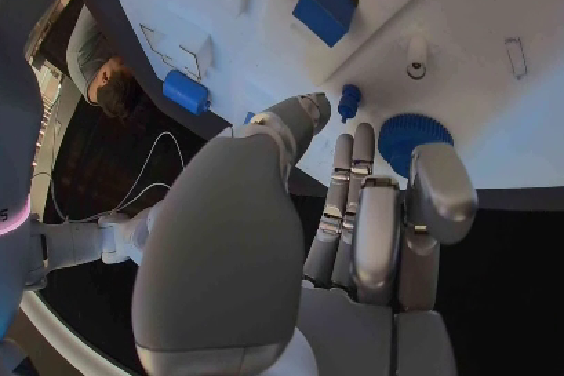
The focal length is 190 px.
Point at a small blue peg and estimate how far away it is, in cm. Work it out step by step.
Position in the image: (349, 102)
Edge pixels: (344, 122), (353, 86)
Size in pixels = sqrt((353 - 344)**2 + (122 - 86)**2) = 37 px
Physical size ~ 2.3 cm
Distance from the camera = focal length * physical size / size in pixels = 190 * 2.3 / 37 = 11.8 cm
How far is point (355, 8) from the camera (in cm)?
6.6
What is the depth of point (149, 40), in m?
0.136
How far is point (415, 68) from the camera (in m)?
0.071
